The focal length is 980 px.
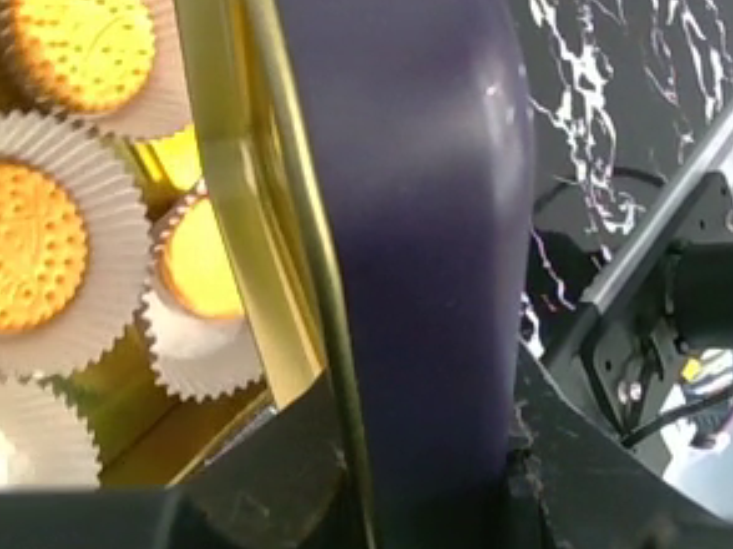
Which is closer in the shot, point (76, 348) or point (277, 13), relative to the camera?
point (277, 13)

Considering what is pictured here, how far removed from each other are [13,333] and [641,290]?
35.8cm

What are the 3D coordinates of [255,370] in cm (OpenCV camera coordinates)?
(-3.6, 3.1, 32.7)

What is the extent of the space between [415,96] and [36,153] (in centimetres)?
25.0

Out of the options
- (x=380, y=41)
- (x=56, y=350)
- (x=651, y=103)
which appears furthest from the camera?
(x=651, y=103)

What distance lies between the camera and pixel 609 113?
21.46 inches

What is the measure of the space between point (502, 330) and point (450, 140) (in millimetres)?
19

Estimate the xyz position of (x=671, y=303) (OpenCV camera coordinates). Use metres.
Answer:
(0.175, 0.016, 0.546)

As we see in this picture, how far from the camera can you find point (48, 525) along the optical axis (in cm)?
3.5

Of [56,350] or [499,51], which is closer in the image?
[499,51]

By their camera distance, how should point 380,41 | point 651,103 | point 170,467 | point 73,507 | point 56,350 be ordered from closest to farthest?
point 73,507 < point 380,41 < point 56,350 < point 170,467 < point 651,103

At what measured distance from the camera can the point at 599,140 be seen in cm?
53.5

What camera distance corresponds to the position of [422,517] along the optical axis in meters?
0.09

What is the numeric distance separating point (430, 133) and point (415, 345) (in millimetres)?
17

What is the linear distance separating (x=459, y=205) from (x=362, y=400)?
0.02 meters

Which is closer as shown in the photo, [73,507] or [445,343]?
[73,507]

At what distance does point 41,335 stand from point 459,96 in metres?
0.25

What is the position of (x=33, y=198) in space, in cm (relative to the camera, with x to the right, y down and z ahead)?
(-9.5, -2.2, 28.7)

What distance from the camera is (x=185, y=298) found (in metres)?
0.33

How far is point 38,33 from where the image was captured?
11.69 inches

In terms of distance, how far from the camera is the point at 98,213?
0.977 feet

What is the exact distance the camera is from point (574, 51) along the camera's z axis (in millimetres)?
523

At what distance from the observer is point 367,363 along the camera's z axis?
0.07 meters
